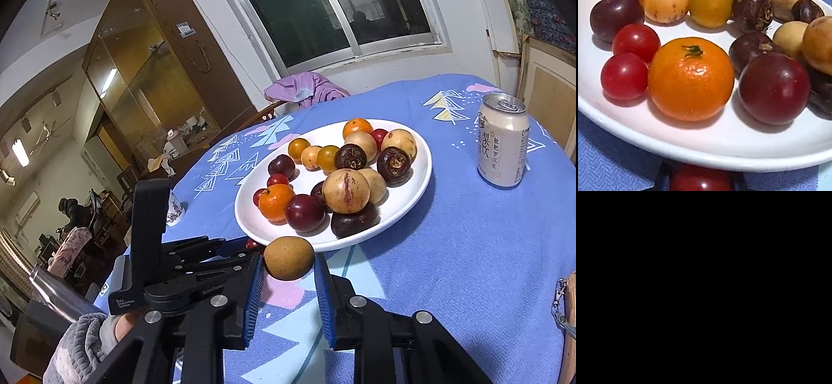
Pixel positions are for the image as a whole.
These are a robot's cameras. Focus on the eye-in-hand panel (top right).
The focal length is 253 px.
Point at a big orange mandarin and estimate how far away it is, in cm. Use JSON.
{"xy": [691, 79], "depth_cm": 11.3}
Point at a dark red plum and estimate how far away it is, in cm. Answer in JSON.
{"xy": [774, 88], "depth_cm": 12.1}
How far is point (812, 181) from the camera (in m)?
0.14
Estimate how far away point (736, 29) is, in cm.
21.2
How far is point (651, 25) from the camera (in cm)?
20.0
